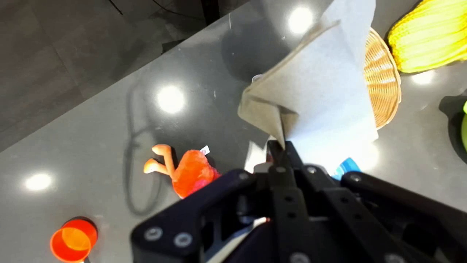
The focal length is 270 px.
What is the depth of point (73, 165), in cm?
56.0
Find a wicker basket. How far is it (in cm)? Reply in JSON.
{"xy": [381, 80], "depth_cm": 53.9}
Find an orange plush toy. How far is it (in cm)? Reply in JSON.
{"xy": [192, 174], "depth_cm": 48.0}
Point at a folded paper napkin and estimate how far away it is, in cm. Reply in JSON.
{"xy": [317, 91], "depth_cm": 14.8}
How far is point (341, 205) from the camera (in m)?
0.094
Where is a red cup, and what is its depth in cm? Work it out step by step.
Position in the image: (74, 239)
Opposite edges: (58, 229), (90, 250)
Apparent size = √((90 − 58)² + (250 − 229)²) = 38 px
Actual size ≈ 7.2 cm
Depth = focal length × actual size / apparent size = 270 × 7.2 / 38 = 51.2 cm
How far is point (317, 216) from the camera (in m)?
0.106
